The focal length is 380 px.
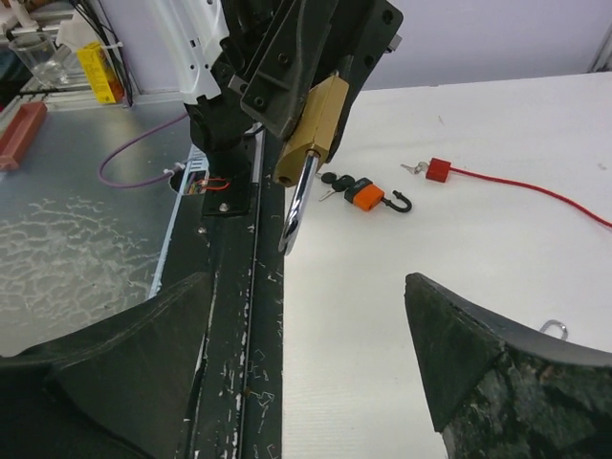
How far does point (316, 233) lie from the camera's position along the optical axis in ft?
1.73

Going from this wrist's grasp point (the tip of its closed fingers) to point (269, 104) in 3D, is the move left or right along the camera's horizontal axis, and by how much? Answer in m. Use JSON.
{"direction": "left", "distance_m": 0.024}

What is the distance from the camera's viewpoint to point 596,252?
1.550ft

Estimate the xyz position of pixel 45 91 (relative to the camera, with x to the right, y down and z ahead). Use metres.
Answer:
(-0.626, -0.338, 0.877)

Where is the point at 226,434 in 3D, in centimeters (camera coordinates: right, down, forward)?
(-8.2, 19.7, 36.5)

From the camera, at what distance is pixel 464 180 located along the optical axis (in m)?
0.57

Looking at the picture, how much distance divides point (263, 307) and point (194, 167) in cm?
30.3

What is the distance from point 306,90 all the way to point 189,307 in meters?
0.12

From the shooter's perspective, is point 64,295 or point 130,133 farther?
point 130,133

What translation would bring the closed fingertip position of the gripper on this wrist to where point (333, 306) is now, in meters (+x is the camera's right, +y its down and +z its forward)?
(0.029, 0.069, 0.301)

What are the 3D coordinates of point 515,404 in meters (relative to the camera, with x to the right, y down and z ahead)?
(0.037, 0.030, 0.066)

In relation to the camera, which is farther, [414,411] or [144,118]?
[144,118]

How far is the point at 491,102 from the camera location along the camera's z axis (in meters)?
0.71

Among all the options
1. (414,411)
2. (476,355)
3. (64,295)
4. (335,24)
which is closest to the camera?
(476,355)

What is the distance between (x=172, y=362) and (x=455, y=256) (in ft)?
1.46

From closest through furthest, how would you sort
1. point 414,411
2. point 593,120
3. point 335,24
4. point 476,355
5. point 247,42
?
point 476,355, point 335,24, point 247,42, point 414,411, point 593,120

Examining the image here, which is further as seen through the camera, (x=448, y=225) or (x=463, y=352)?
(x=448, y=225)

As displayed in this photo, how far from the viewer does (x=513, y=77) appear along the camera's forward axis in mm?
821

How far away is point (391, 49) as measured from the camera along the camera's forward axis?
24.1 cm

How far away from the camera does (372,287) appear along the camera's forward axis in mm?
464

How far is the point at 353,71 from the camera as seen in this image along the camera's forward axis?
0.22 metres

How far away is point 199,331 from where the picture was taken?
12.9cm

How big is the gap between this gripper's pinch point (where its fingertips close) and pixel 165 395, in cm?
6.7

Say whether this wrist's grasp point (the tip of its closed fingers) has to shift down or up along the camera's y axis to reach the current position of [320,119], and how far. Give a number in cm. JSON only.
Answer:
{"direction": "up", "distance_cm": 6.9}

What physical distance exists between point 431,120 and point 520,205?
236mm

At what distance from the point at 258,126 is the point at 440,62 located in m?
0.42

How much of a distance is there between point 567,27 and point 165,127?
82.7cm
